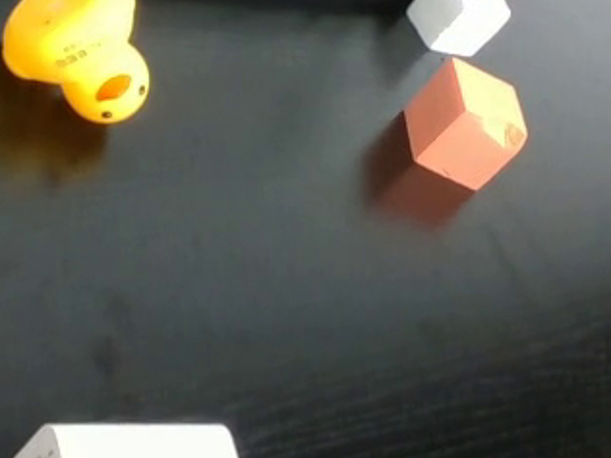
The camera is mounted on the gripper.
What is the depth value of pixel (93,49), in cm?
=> About 37.5 cm
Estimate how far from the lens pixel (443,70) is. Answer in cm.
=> About 51.7 cm
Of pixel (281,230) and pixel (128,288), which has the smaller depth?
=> Pixel (128,288)
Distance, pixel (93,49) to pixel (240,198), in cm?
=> About 8.1 cm
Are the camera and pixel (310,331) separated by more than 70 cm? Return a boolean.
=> False
